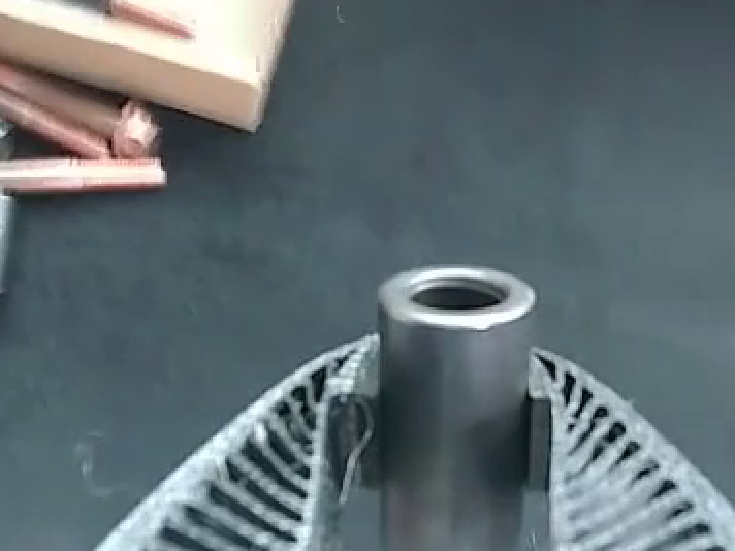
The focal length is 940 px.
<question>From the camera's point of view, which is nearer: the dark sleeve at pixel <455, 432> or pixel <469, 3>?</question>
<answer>The dark sleeve at pixel <455, 432>.</answer>
